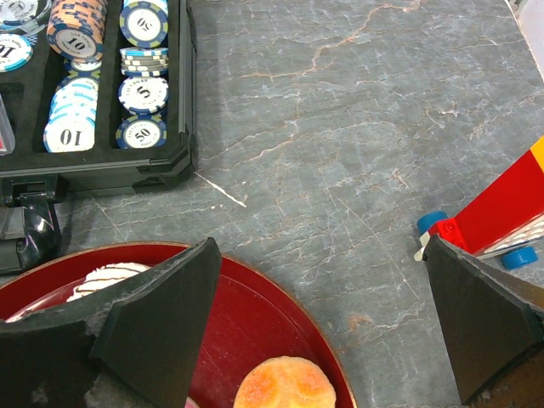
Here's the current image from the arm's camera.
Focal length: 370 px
The gap from the gripper tips to the orange donut is around 12.7 cm.
